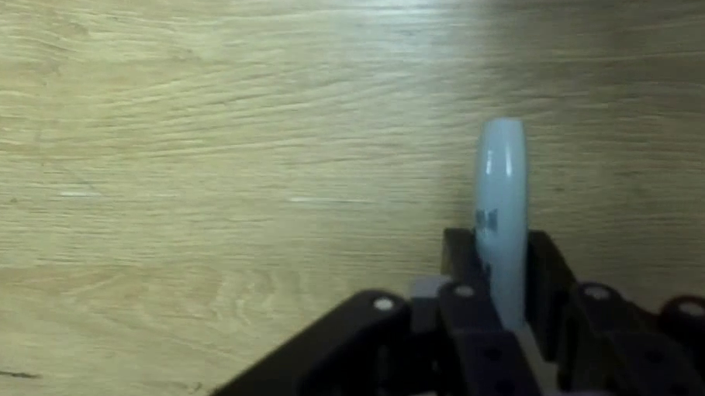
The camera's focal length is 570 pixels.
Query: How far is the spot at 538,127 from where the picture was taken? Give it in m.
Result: approx. 0.265 meters
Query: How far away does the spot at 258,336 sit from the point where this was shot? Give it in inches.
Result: approx. 12.0 inches
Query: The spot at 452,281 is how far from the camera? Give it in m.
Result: approx. 0.135 meters
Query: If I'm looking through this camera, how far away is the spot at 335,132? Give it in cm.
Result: approx. 27.9 centimeters
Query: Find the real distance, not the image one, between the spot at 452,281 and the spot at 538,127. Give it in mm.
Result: approx. 155 millimeters
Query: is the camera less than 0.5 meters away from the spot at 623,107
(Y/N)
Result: Y
